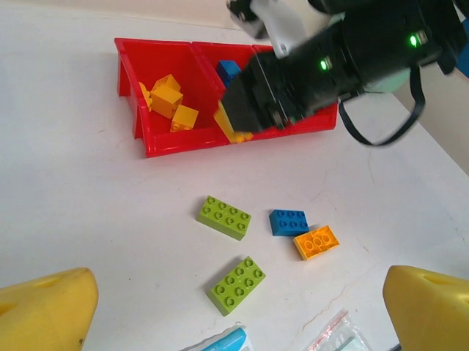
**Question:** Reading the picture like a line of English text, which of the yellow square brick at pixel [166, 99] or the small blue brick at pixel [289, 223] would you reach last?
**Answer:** the small blue brick

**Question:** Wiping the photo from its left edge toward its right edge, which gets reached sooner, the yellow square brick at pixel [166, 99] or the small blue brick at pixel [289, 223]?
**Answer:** the yellow square brick

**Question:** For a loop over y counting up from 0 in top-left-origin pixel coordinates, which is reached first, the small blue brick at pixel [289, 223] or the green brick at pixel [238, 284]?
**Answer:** the small blue brick

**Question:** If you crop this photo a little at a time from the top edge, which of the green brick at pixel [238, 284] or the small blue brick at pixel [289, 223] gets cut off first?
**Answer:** the small blue brick

